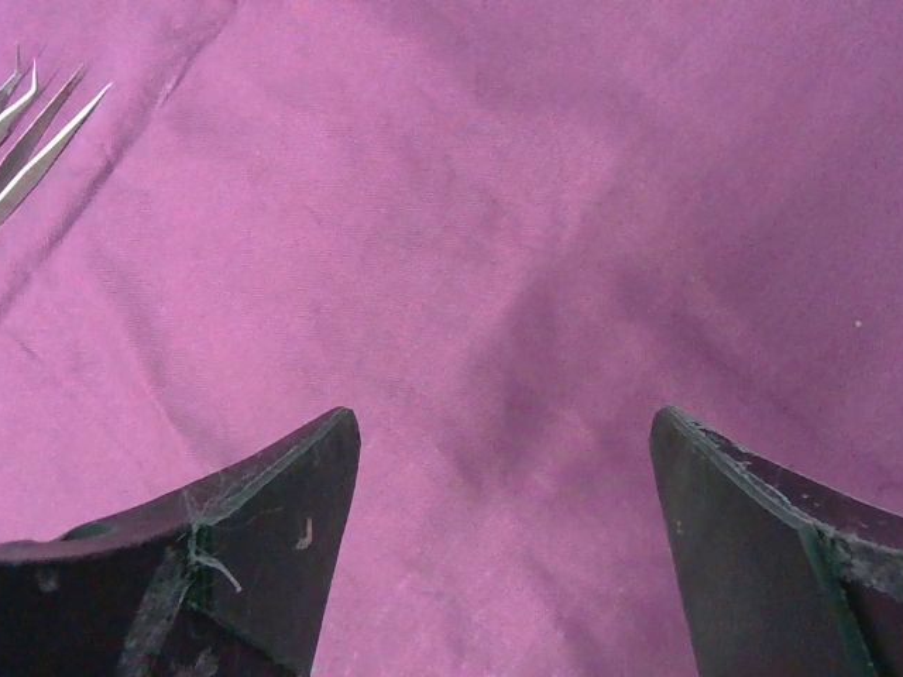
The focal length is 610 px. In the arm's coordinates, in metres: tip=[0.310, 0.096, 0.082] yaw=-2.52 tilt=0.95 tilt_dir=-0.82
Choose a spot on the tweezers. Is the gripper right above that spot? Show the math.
Tweezers: at (20, 169)
Going straight down, the gripper lands at: (544, 408)
Offset right in the picture ≈ -0.238 m
Offset up in the picture ≈ 0.106 m
Picture right, in the arm's axes = (cos(yaw), sin(yaw)) = (cos(-2.52), sin(-2.52)) = (-0.813, -0.582)
Picture up, in the arm's axes = (-sin(yaw), cos(yaw)) = (0.582, -0.813)
Move = offset right * picture right + offset up * picture up = -0.238 * (-0.813, -0.582) + 0.106 * (0.582, -0.813) = (0.255, 0.052) m
New position = tip + move = (0.310, 0.096) + (0.255, 0.052) = (0.565, 0.148) m
Distance to move = sqrt(0.255^2 + 0.052^2) = 0.260 m
Lined up (within 0.02 m)? 0.260 >= 0.02, so no
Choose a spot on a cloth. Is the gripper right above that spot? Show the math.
Cloth: at (498, 222)
Going straight down, the gripper lands at: (544, 408)
Offset right in the picture ≈ -0.017 m
Offset up in the picture ≈ 0.070 m
Picture right, in the arm's axes = (cos(yaw), sin(yaw)) = (cos(-2.52), sin(-2.52)) = (-0.813, -0.582)
Picture up, in the arm's axes = (-sin(yaw), cos(yaw)) = (0.582, -0.813)
Move = offset right * picture right + offset up * picture up = -0.017 * (-0.813, -0.582) + 0.070 * (0.582, -0.813) = (0.055, -0.047) m
New position = tip + move = (0.310, 0.096) + (0.055, -0.047) = (0.365, 0.049) m
Distance to move = sqrt(0.055^2 + (-0.047)^2) = 0.072 m
Lined up (within 0.02 m)? 0.072 >= 0.02, so no
